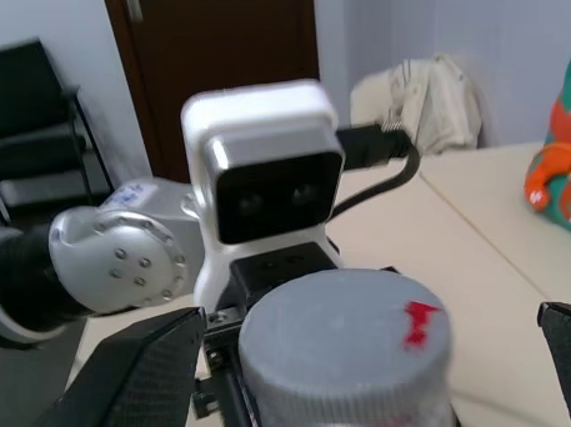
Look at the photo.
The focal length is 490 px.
- grip width for the grey lid: 46 millimetres
- the grey lid distance from lens: 104 millimetres
